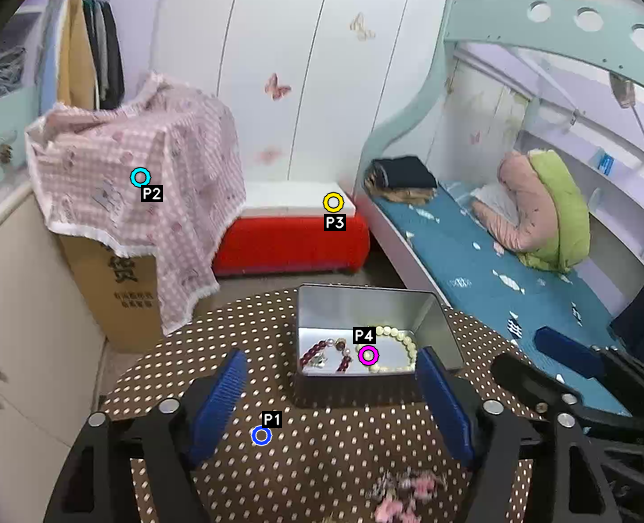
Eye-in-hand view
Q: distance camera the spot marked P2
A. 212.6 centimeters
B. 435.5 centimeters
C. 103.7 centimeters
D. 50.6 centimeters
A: D
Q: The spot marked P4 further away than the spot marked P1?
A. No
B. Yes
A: B
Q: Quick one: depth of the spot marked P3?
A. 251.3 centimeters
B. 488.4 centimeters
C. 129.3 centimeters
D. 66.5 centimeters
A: C
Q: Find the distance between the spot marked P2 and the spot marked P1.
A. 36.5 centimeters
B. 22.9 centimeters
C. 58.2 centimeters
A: C
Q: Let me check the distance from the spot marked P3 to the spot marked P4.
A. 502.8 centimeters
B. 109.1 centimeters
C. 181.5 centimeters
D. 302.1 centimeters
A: B
